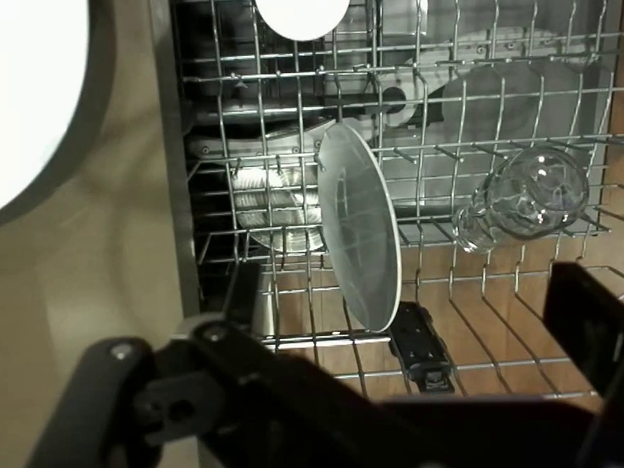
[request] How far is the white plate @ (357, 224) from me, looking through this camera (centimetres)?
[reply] 51.0 cm
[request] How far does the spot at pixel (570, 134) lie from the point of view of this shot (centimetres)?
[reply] 58.3 cm
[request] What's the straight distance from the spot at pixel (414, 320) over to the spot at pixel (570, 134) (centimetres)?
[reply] 27.0 cm
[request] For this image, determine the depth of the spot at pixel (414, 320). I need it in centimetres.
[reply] 60.1 cm
